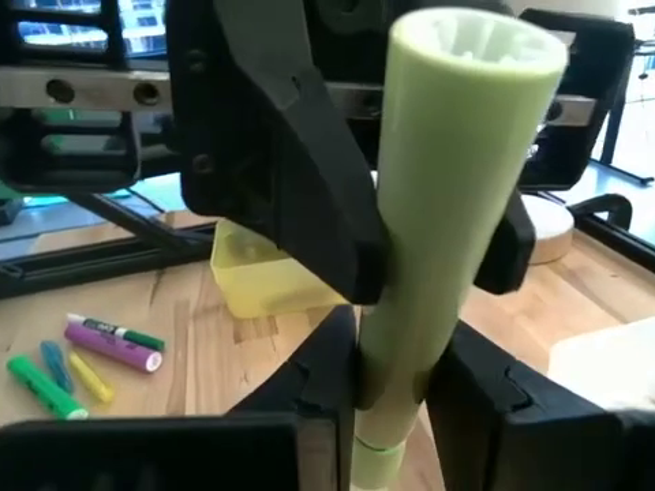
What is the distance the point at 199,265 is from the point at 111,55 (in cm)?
47.6

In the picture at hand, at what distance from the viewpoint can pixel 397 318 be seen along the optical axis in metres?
0.069

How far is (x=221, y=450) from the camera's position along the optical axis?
35 mm

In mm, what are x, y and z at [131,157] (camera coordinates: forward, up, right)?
(134, 26, -58)

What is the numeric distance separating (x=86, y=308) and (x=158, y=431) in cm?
54.6

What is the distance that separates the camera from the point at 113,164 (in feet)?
0.439

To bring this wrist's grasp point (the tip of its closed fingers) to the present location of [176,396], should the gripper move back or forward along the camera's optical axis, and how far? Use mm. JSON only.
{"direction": "forward", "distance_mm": 272}

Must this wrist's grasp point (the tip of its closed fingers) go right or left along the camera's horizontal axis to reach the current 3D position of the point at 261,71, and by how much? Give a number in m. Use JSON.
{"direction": "left", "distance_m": 0.029}

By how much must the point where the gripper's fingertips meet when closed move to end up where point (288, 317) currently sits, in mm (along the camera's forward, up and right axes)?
(353, -56, -56)

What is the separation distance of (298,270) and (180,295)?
164 mm

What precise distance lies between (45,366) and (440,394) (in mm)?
462

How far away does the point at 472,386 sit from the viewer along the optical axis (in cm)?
6.5

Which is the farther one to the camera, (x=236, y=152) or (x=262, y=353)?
(x=262, y=353)

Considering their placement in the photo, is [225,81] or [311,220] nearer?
[311,220]

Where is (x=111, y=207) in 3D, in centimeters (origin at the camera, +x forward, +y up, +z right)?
(52.5, 4.4, -25.1)

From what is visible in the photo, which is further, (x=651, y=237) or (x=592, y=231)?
(x=651, y=237)

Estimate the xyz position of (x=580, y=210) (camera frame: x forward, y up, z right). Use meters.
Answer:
(0.557, 0.046, 0.332)

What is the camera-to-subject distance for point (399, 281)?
0.063 meters

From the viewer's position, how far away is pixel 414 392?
0.085 m

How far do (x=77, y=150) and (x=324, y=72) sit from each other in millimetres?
75

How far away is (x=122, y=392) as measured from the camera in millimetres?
390

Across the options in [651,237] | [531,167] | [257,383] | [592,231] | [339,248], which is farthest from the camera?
[651,237]

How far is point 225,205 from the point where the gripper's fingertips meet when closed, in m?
0.051

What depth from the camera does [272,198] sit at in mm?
88

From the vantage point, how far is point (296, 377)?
2.70 inches

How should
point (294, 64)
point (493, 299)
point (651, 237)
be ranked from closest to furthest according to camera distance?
1. point (294, 64)
2. point (493, 299)
3. point (651, 237)

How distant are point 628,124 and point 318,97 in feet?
15.024
